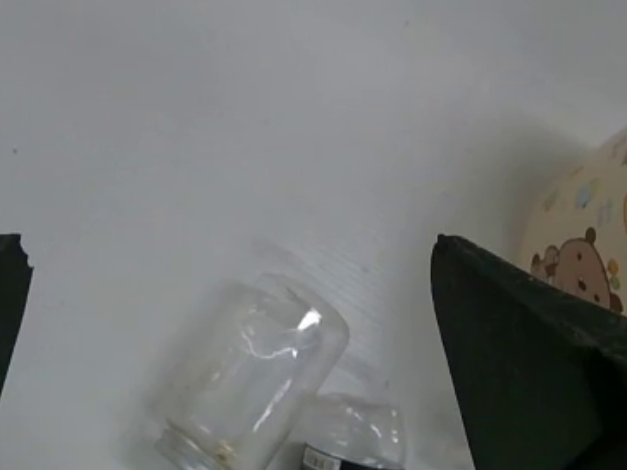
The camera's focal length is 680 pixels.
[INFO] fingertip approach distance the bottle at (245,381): 8.0 cm
